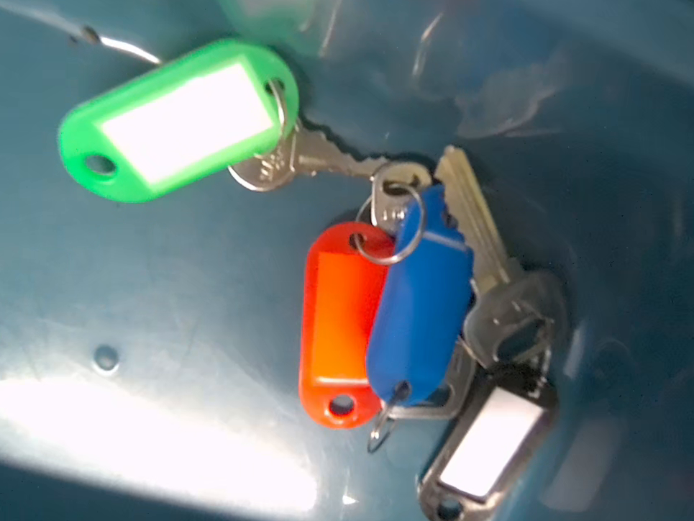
In Hebrew reading order, which of the red tag at pixel [343, 322] or the green tag at pixel [175, 119] would be read first?
Answer: The red tag
If the picture were rotated 90 degrees to the left, would the green tag at pixel [175, 119] sit below or above the black tag at pixel [487, 446]?
Answer: Below
Which border of the image, left or right, is nearer to the black tag at pixel [487, 446]?
Answer: Right
